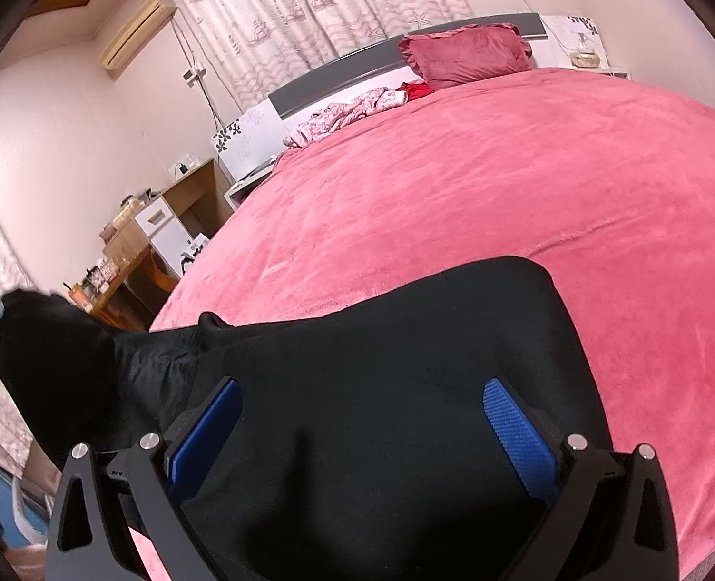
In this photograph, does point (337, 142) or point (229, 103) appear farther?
point (229, 103)

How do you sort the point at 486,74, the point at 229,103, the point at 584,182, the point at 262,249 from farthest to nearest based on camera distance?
the point at 229,103 → the point at 486,74 → the point at 262,249 → the point at 584,182

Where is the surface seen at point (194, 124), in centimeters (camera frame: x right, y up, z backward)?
(-109.2, 111.7, -153.3)

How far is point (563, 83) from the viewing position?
0.538 m

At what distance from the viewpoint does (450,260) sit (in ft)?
0.668

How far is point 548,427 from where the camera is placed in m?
0.068

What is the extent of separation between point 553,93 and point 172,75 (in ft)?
6.995

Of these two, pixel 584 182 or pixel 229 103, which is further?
pixel 229 103

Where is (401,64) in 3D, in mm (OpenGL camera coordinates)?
(229, 1202, -1218)

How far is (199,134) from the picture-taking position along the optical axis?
5.171ft

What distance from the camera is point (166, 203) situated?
1.326 m

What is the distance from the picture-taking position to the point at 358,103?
1250 millimetres

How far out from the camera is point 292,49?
1215 mm

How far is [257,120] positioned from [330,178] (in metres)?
1.360

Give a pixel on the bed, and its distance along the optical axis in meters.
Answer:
(457, 180), 0.289 meters

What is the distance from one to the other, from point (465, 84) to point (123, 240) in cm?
182.7

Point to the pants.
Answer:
[410, 323]

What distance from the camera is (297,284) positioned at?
0.287m

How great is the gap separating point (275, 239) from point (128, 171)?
1.955m
